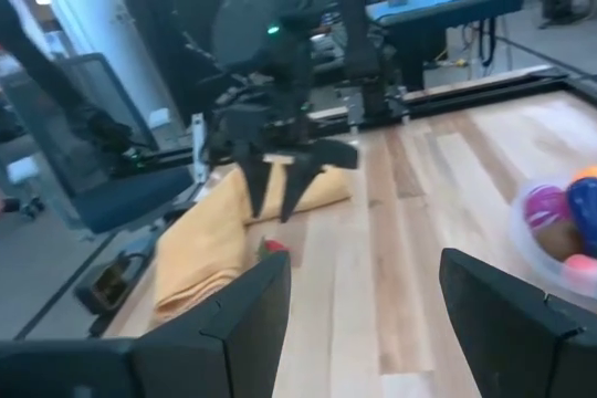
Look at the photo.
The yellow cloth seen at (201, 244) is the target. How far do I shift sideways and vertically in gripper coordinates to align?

left by 19.2 centimetres, down by 17.5 centimetres

